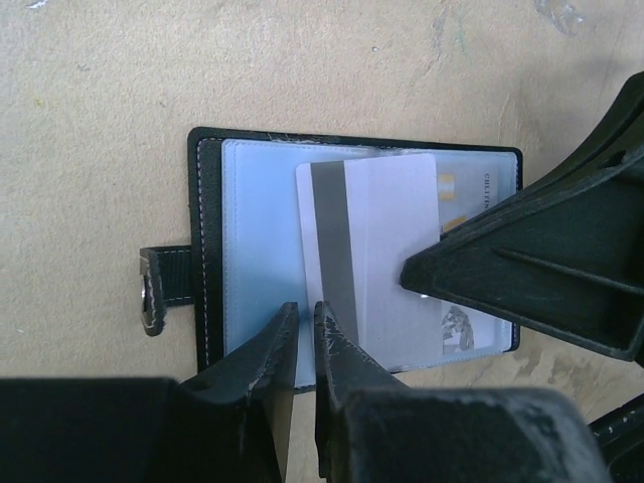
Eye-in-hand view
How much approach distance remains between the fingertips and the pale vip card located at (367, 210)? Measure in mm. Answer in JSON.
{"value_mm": 33}
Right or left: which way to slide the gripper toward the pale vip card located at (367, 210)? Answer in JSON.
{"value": "right"}
